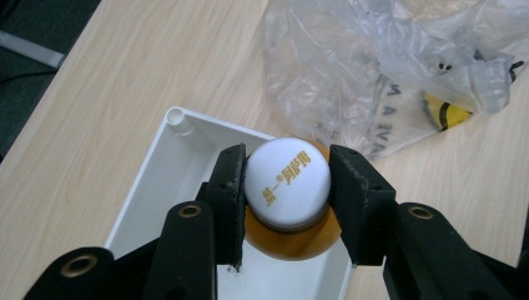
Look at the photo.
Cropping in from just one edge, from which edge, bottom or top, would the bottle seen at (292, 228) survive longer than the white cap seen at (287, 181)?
top
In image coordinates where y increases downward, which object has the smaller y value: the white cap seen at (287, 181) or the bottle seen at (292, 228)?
the white cap
